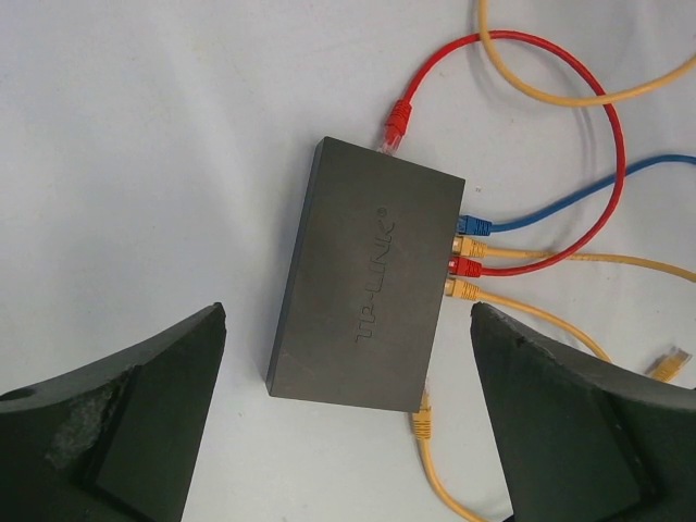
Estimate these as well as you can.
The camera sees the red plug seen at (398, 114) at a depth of 280 mm.
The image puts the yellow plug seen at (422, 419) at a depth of 292 mm.
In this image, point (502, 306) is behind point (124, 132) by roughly 81 mm.
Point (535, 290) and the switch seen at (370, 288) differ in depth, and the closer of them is the switch seen at (370, 288).
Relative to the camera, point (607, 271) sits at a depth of 349 mm.
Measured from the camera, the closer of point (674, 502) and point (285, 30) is point (674, 502).
